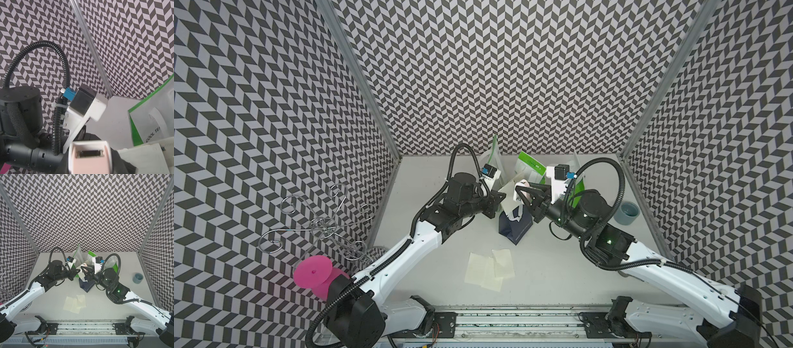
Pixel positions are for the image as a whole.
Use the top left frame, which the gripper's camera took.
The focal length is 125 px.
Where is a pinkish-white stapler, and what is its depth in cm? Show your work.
Location: (89, 163)
Opposite edges: (68, 167), (112, 167)
Apparent size = 112 - 68 = 44 px
Real size ≈ 2.7 cm
Distance from the camera = focal length * real size / apparent size = 125 * 2.7 / 44 = 7.7 cm
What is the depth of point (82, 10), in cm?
68.9
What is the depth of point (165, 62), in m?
0.513
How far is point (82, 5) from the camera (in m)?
0.668
